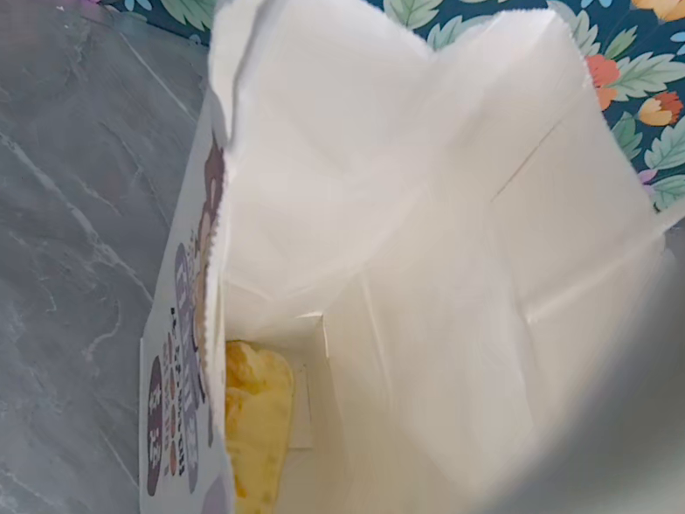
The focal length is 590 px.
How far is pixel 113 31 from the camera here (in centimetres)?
46.8

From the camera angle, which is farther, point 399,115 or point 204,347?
point 399,115

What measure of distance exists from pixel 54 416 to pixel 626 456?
0.976 ft

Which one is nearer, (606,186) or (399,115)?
(606,186)

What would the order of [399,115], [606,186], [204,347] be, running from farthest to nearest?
[399,115] → [606,186] → [204,347]

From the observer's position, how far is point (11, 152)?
38.7 cm

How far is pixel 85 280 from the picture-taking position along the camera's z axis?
1.208 ft

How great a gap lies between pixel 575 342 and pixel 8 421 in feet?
0.980

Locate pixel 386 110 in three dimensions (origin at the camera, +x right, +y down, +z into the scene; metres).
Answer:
(0.013, -0.043, 0.193)

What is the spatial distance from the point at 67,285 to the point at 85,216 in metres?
0.049

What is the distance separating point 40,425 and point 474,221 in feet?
0.870

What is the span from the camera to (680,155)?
59.0 cm

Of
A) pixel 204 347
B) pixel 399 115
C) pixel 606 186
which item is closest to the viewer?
pixel 204 347

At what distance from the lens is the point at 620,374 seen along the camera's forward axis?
160mm

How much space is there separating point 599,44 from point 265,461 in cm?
41.2

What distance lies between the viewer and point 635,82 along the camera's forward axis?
52.9cm

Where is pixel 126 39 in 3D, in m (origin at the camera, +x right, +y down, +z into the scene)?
(-0.172, -0.157, 0.469)

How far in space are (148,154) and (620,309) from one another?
0.353 metres

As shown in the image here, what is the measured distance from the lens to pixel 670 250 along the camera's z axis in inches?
6.11

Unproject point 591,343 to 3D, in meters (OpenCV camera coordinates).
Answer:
(0.071, 0.024, 0.171)

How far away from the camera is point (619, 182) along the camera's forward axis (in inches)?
6.60

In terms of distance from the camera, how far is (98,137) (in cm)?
41.9
